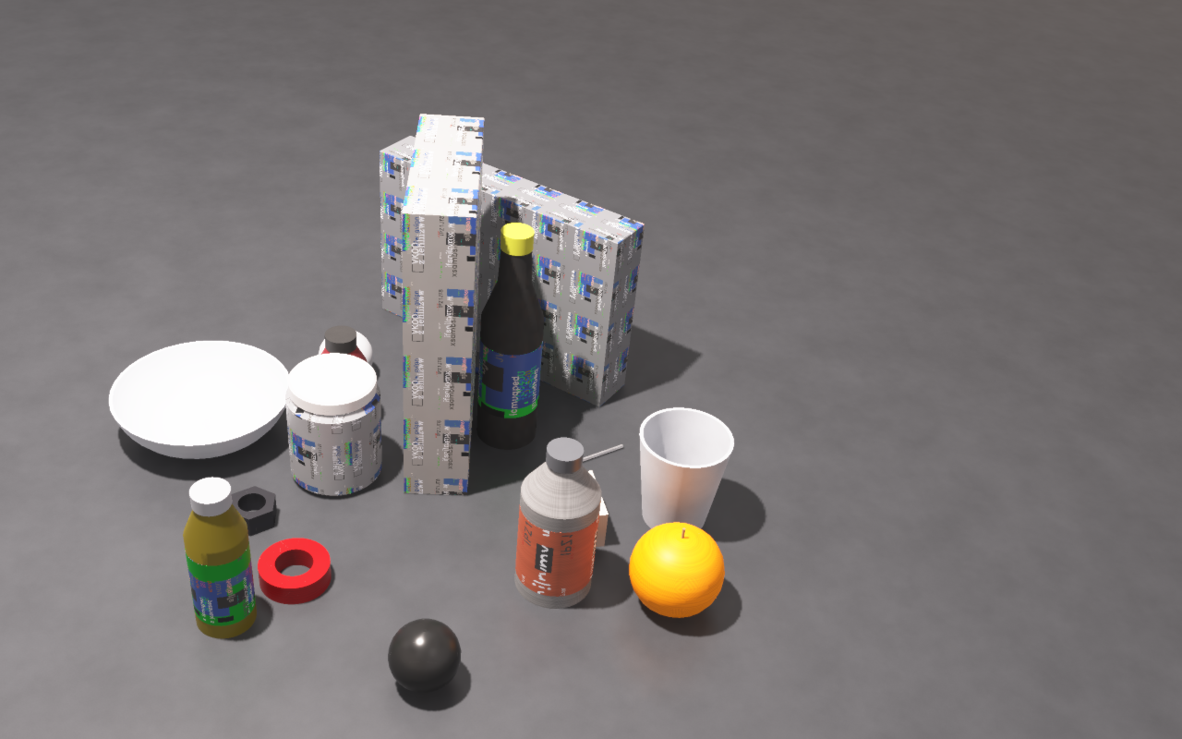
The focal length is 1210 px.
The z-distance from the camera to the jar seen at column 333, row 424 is 106cm.
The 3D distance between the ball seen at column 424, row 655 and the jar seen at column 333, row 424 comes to 25cm.
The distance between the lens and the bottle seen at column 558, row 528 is 98cm.
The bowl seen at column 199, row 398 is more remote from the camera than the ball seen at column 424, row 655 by 30cm.
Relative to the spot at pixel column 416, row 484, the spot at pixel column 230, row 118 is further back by 62cm.
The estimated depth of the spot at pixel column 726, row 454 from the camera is 107cm.
